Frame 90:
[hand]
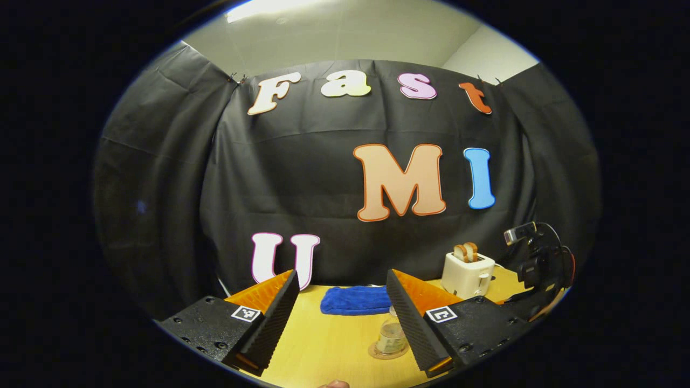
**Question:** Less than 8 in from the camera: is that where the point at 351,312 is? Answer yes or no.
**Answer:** No.

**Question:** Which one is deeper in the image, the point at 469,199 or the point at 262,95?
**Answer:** point at 262,95

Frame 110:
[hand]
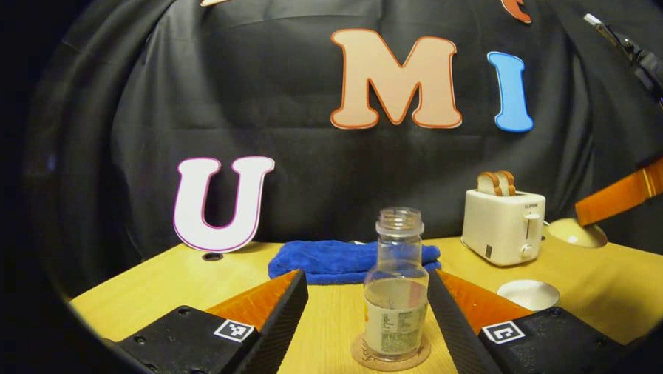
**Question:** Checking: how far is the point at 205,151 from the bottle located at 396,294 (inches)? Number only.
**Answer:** 24.4

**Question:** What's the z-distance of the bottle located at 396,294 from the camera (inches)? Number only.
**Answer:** 6.3

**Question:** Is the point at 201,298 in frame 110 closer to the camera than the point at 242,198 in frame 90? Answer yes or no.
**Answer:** Yes.

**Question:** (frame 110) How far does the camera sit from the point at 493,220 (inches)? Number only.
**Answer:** 15.0

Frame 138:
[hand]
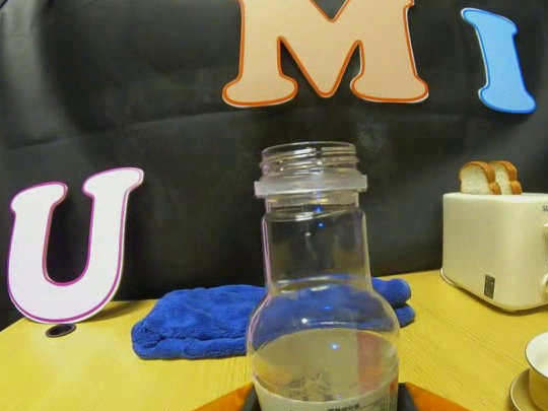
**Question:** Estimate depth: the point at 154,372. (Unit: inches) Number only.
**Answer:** 10.7

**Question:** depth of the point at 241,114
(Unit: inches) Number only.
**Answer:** 19.5

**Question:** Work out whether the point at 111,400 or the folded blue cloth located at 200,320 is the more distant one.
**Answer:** folded blue cloth located at 200,320

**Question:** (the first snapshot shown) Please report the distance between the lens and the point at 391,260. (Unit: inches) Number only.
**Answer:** 23.9

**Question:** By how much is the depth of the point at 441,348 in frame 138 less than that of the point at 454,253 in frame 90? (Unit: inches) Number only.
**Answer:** 10.0

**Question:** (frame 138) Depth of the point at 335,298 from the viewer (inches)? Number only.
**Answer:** 3.8

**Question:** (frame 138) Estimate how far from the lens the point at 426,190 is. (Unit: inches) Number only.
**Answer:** 20.7

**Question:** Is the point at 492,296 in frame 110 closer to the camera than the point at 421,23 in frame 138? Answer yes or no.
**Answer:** Yes.

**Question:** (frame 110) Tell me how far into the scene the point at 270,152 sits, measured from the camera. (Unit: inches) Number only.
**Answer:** 22.8

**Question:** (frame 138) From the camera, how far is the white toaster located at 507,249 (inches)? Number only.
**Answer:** 11.9

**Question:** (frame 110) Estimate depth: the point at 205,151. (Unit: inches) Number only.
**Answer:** 23.1

